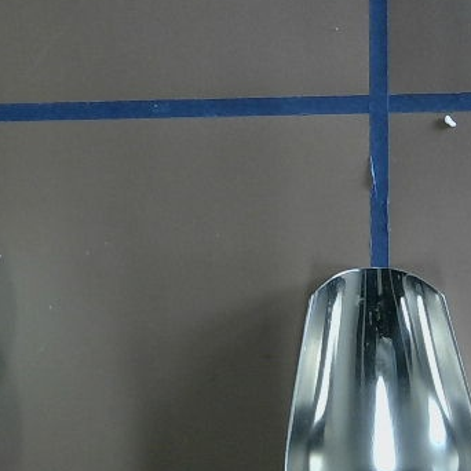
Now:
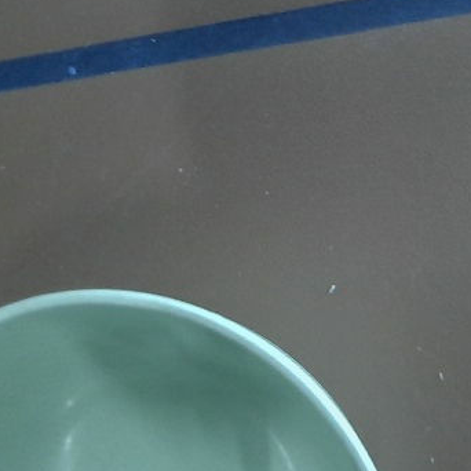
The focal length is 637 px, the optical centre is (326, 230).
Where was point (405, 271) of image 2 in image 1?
[36, 251]
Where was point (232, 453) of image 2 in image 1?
out of view
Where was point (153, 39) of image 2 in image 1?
out of view
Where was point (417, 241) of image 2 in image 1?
[44, 236]
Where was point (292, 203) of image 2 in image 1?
out of view
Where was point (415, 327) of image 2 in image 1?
[38, 280]
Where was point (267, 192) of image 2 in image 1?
out of view
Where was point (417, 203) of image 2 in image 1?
[46, 216]
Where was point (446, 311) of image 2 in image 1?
[55, 274]
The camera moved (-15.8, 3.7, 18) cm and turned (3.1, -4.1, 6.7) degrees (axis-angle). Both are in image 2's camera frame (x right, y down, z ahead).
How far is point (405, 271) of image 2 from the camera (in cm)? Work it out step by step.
Same point in image 1: (36, 251)
Lens distortion: small
Corrected for the turn = (36, 251) rotated by (-3.1, 4.1, -6.7) degrees = (94, 315)
Parallax in x = 94 - 405 = -311 px
Pixels from centre = 94 - 326 = -232 px
Depth = (focal length × move right - pixels from centre × move ahead) / parallax = (637 × (-15.8) - (-232) × 18) / (-311) = (-10064.6 - (-4176)) / (-311) = -5888.6 / (-311) = 18.9 cm
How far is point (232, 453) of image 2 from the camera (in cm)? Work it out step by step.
Same point in image 1: out of view, so can't triangulate
Depth by eye ≈ 18.6 cm
